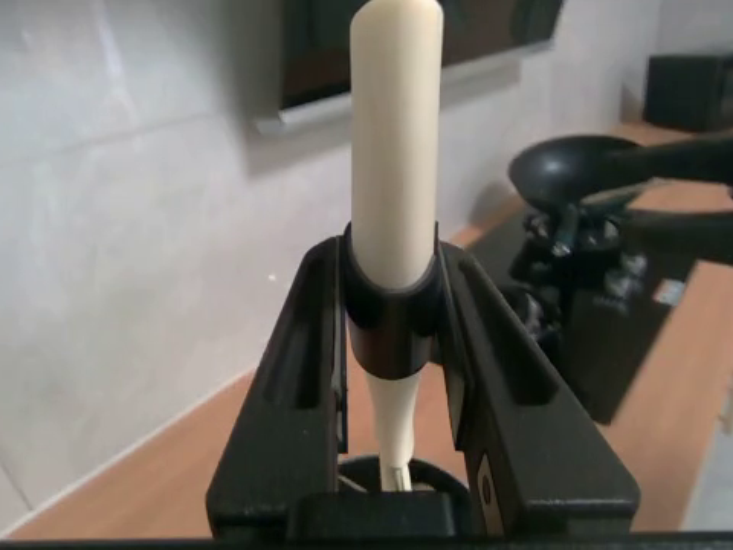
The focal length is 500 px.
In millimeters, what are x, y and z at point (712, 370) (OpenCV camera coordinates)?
(464, 128, 665)

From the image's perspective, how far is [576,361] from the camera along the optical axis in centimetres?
70.3

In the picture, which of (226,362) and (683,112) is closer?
(226,362)

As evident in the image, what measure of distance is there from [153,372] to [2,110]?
34.8 cm

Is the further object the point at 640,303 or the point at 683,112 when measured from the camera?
the point at 683,112

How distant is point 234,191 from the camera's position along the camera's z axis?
2.255 feet

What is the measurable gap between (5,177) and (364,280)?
0.536 meters

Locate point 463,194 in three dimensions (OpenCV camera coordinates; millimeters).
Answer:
(225, -185, 1154)

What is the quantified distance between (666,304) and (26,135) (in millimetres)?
917

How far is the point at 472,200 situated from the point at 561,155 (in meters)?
0.241

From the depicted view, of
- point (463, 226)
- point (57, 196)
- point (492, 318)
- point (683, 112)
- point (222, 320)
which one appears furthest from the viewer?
point (683, 112)

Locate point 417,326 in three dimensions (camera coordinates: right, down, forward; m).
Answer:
(0.011, 0.011, 0.105)

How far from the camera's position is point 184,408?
2.284 ft

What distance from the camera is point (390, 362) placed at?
111 mm

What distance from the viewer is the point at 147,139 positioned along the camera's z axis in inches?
22.99

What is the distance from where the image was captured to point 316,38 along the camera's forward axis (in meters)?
0.607

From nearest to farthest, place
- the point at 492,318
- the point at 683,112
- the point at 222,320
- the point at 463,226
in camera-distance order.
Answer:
the point at 492,318
the point at 222,320
the point at 463,226
the point at 683,112

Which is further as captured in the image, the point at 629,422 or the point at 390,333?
the point at 629,422

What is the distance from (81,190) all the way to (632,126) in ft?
6.397

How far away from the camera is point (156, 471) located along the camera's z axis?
598 mm

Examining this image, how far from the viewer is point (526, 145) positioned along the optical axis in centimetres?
133.9

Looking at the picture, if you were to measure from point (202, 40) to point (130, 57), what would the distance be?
0.099 metres

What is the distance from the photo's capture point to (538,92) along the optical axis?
1.330 m
